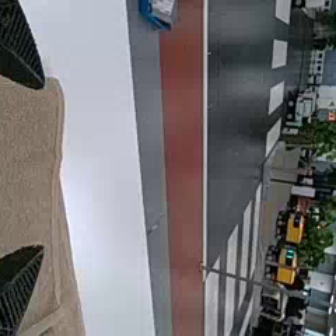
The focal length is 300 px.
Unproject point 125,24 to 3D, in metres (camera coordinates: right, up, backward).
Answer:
(-0.062, 0.208, -0.436)

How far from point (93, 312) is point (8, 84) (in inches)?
13.75

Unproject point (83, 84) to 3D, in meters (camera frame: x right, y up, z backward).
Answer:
(-0.106, 0.105, -0.379)

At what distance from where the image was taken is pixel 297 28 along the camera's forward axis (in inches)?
323.70

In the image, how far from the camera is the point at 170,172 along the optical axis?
2.694m

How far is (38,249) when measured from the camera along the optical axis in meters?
0.208

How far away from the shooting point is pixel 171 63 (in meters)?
2.366

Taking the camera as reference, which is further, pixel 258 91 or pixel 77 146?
pixel 258 91

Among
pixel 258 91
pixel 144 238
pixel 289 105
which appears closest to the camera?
pixel 144 238

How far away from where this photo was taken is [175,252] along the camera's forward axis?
9.972 feet

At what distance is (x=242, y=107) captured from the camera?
14.023 ft

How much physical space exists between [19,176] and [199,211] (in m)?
3.104

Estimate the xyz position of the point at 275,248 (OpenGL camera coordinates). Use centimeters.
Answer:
(271.1, -204.0, -768.5)

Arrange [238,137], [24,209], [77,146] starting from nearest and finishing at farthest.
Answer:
[24,209]
[77,146]
[238,137]

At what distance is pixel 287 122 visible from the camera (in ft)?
27.485

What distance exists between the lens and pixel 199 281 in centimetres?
370.6

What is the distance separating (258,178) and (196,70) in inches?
146.10

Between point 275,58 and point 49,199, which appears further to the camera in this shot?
point 275,58

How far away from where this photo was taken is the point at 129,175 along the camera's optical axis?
0.497 metres

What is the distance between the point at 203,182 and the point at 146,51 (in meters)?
1.625

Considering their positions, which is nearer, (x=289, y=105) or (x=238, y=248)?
(x=238, y=248)

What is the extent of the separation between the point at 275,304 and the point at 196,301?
4.620 meters

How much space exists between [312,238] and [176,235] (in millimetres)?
7247
